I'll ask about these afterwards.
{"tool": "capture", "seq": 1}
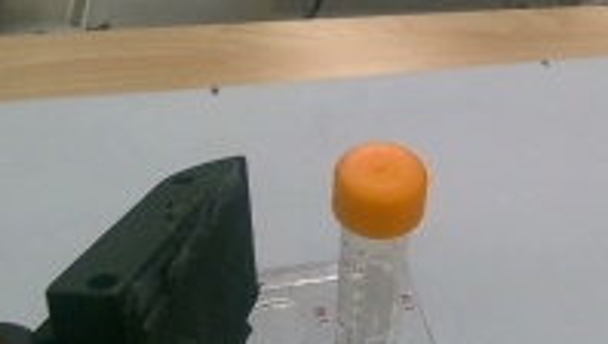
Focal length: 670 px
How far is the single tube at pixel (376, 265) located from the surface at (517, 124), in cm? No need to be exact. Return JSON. {"value_cm": 23}
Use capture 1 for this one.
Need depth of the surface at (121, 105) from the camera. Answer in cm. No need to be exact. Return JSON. {"value_cm": 36}
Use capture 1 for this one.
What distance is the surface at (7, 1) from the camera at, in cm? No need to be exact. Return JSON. {"value_cm": 184}
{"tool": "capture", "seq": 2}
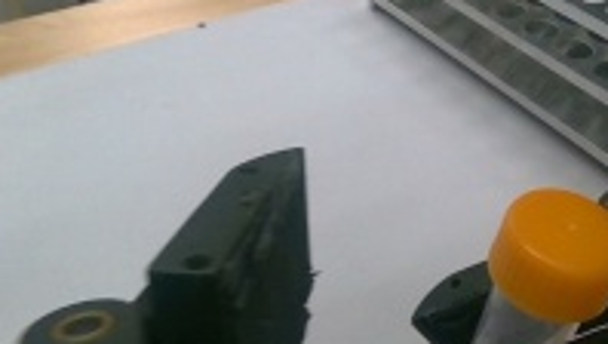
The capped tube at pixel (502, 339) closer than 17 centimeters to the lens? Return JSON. {"value": true}
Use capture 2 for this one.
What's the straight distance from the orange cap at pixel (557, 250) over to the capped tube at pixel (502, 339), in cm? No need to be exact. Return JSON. {"value_cm": 2}
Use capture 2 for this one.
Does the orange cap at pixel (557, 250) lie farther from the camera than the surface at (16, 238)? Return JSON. {"value": false}
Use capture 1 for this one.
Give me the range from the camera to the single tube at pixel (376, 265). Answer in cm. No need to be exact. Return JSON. {"value_cm": 16}
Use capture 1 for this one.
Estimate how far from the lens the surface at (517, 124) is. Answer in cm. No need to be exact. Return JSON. {"value_cm": 35}
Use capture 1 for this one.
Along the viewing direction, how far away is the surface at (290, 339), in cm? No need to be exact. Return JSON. {"value_cm": 17}
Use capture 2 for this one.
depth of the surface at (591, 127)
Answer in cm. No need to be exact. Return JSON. {"value_cm": 30}
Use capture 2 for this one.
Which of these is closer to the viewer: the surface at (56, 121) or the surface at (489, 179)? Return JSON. {"value": "surface at (489, 179)"}
